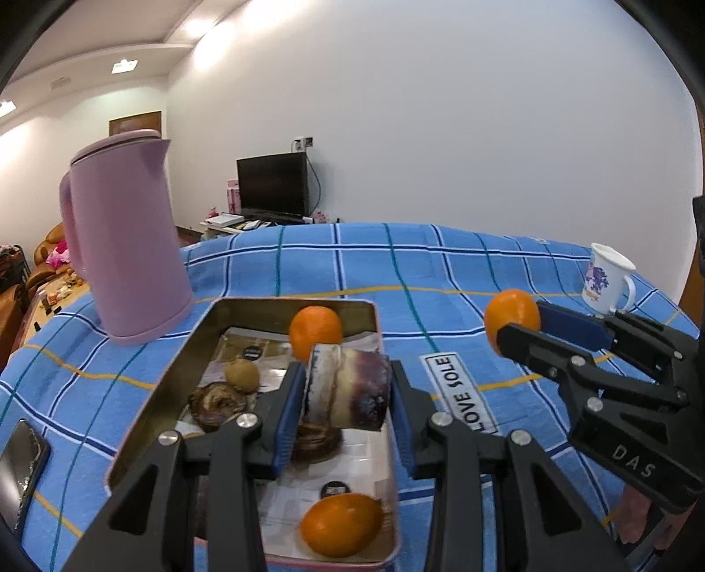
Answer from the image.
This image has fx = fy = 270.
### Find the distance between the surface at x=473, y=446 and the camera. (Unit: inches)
2.5

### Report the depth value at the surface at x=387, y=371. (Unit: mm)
104

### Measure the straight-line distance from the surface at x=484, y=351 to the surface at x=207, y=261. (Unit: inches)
14.8

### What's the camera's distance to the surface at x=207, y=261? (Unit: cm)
35.7

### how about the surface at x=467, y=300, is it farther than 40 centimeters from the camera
nope

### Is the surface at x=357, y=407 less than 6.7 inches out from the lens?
yep

